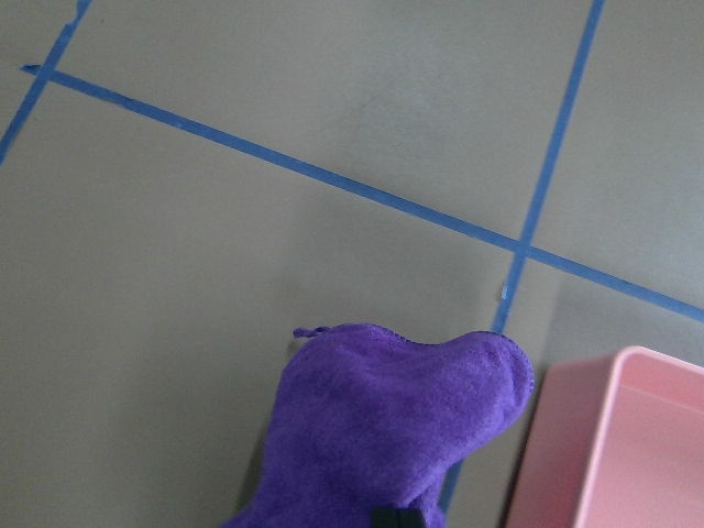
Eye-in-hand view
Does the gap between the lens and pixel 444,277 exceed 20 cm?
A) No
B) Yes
B
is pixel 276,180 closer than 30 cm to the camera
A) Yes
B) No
B
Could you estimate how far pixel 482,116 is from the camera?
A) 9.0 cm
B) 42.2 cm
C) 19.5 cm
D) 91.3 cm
B
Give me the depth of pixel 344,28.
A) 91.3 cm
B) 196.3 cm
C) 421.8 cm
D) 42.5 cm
D
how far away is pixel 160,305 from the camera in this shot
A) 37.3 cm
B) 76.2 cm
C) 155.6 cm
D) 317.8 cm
A
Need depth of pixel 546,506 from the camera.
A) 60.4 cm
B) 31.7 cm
B
